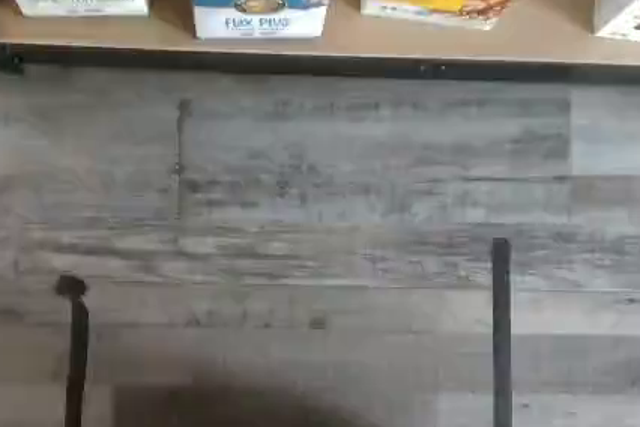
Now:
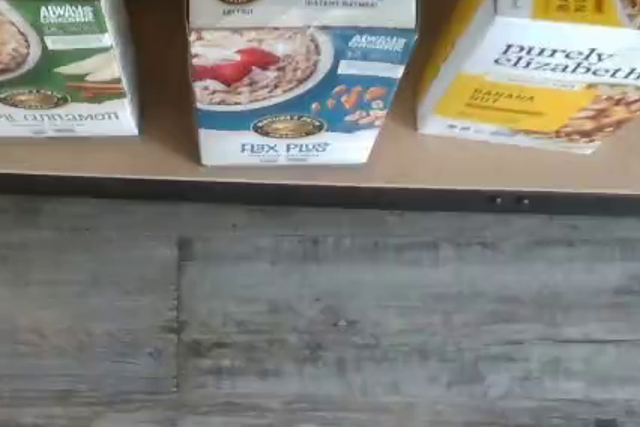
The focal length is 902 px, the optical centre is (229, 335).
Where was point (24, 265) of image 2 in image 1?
[61, 121]
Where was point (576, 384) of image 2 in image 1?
[480, 212]
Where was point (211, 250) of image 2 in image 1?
[204, 109]
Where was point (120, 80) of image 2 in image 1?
out of view
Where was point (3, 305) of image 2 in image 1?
[46, 152]
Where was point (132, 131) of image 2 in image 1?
[144, 10]
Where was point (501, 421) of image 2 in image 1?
[422, 240]
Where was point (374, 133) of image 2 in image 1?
[323, 10]
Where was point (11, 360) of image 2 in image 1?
[52, 194]
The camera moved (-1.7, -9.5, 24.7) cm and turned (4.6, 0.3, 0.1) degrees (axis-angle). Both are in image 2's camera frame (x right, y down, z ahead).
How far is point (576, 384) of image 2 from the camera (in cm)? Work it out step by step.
In image 1: (480, 212)
Lens distortion: small
With the camera's turn undone = (480, 212) rotated by (-4.6, -0.3, -0.1) degrees = (473, 285)
Disparity in x = 473 - 576 = -103 px
Pixels from centre = 473 - 229 = 244 px
Depth = (focal length * move right - pixels from centre * move ahead) / disparity = (902 * (-1.7) - 244 * 24.7) / (-103) = (-1533.4 - 6026.8) / (-103) = -7560.2 / (-103) = 73.4 cm
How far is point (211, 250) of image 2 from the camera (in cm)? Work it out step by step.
In image 1: (204, 109)
Lens distortion: small
With the camera's turn undone = (204, 109) rotated by (-4.6, -0.3, -0.1) degrees = (199, 185)
Disparity in y = 185 - 250 = -65 px
Pixels from centre = 185 - 335 = -150 px
Depth = (focal length * move down - pixels from centre * move ahead) / disparity = (902 * (-9.5) - (-150) * 24.7) / (-65) = (-8569 - (-3705)) / (-65) = -4864 / (-65) = 74.8 cm
